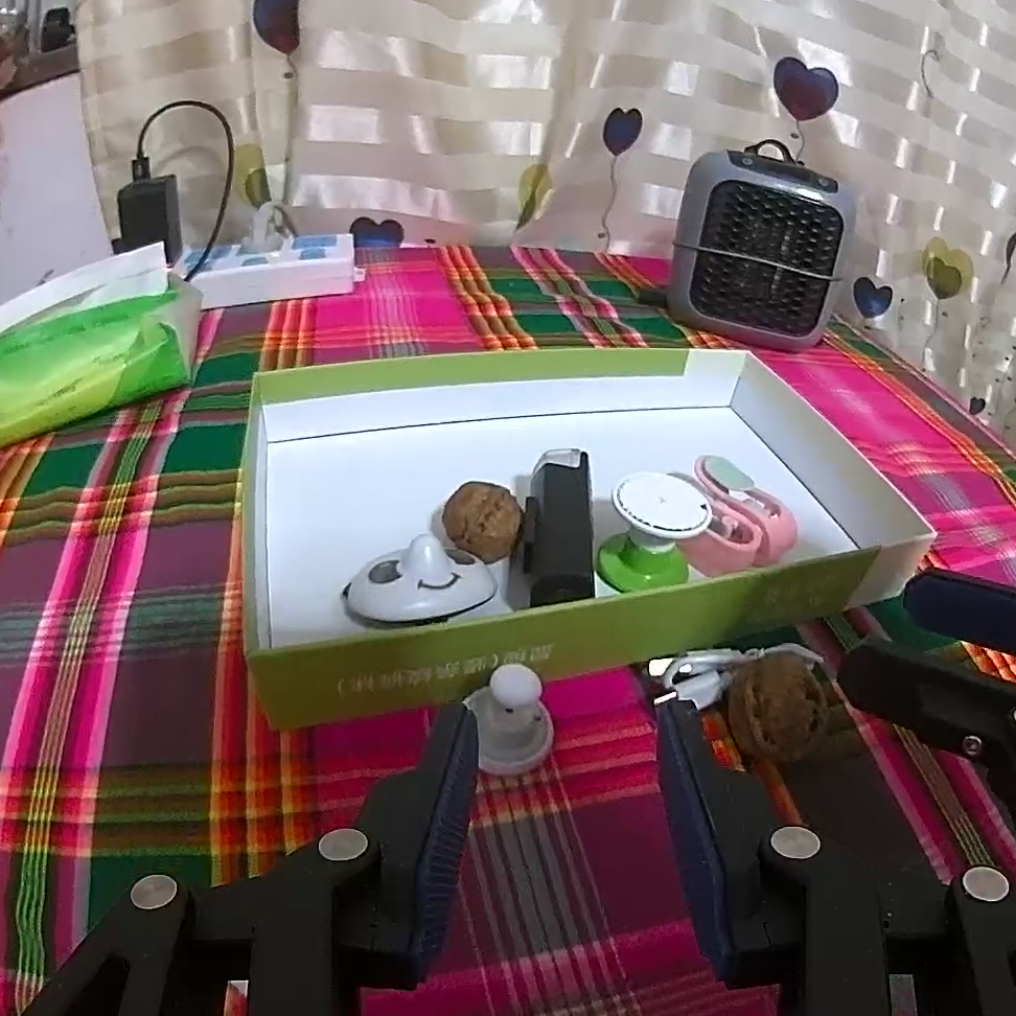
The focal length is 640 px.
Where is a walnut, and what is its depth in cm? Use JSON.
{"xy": [483, 518], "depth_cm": 20.7}
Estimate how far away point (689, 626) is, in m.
0.195
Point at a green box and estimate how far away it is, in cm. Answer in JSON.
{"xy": [567, 654], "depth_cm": 18.1}
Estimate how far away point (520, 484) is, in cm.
25.9
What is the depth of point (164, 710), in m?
0.159
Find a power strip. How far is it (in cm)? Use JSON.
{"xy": [274, 271], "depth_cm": 37.1}
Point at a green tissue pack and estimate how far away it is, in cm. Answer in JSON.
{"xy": [75, 360], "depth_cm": 24.1}
